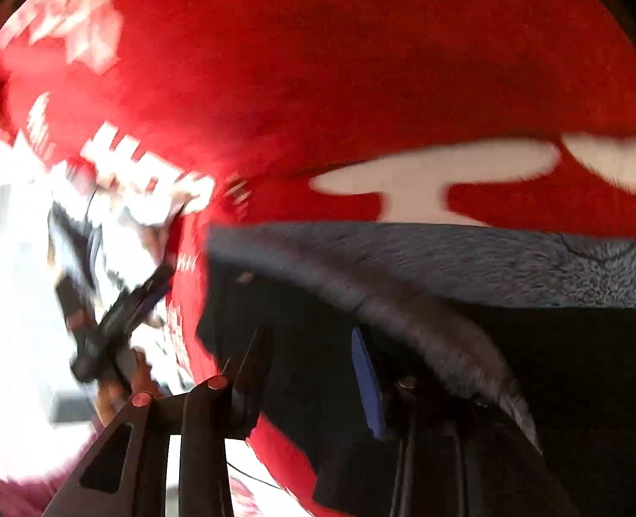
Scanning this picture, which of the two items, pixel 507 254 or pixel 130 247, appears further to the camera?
pixel 130 247

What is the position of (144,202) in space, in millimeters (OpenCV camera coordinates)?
(-415, -139, 515)

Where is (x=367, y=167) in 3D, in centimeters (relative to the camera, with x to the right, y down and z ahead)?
(3.7, -6.9, 18.5)

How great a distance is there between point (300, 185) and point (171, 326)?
62.3cm

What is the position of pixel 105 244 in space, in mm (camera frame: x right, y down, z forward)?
(-520, -40, 483)

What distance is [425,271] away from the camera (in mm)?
137

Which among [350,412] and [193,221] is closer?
[350,412]

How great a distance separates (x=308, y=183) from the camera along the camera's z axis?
239 mm

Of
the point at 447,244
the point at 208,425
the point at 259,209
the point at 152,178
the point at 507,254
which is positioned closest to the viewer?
the point at 208,425

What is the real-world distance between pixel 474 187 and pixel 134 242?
2.134ft

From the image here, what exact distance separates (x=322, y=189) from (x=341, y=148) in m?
0.047

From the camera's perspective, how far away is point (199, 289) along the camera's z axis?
0.489 metres

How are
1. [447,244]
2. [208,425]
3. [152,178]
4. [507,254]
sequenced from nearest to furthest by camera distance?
[208,425]
[507,254]
[447,244]
[152,178]

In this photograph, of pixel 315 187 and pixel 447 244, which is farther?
pixel 315 187

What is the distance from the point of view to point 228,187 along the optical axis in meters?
0.376

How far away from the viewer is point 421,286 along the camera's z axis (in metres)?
0.137

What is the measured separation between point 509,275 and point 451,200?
0.184 feet

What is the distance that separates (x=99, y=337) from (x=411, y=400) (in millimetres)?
262

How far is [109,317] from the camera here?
0.186m

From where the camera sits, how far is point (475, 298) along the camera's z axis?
0.372ft

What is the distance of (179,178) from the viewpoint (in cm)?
45.4

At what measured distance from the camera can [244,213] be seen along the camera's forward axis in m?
0.347

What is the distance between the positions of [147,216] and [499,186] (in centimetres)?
65.9
